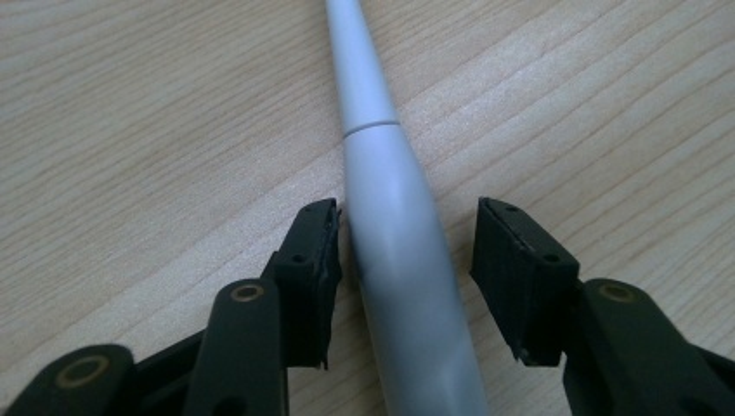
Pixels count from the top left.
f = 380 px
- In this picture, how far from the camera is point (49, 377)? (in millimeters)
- approximately 52 mm
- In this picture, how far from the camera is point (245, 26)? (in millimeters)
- approximately 118 mm
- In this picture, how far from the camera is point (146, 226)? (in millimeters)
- approximately 114 mm
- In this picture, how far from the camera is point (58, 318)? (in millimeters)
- approximately 112 mm
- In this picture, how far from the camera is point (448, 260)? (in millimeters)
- approximately 82 mm
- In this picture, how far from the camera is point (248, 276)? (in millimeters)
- approximately 112 mm
